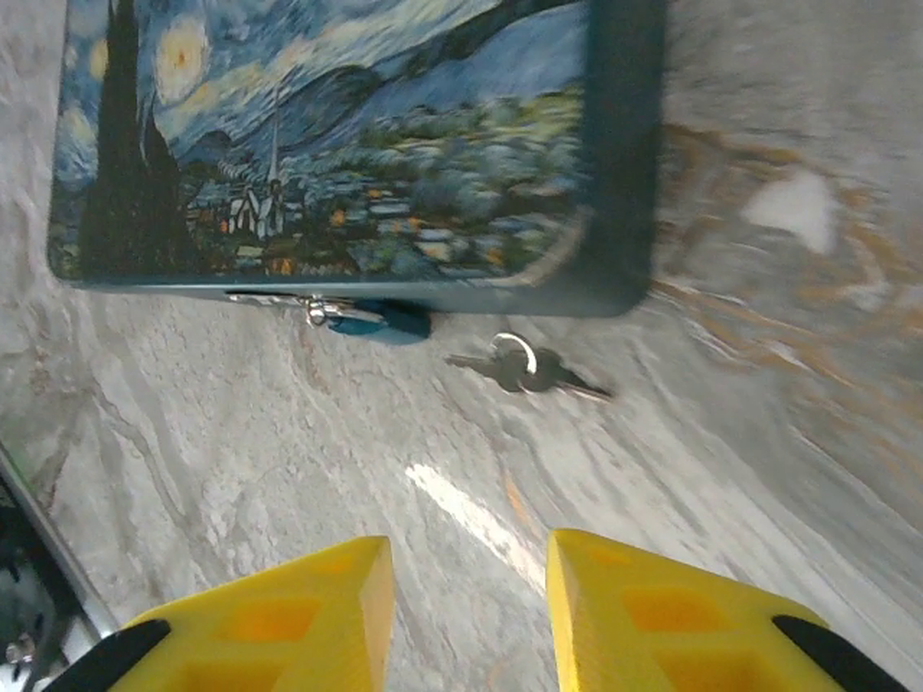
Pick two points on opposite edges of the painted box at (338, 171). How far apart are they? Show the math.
Actual size ≈ 18.5 cm
Opposite edges: (54, 171), (658, 171)
Size in the image = 658 - 54 = 604 px
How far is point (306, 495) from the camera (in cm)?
21.6
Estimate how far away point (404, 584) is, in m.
0.19
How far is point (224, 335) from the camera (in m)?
0.24
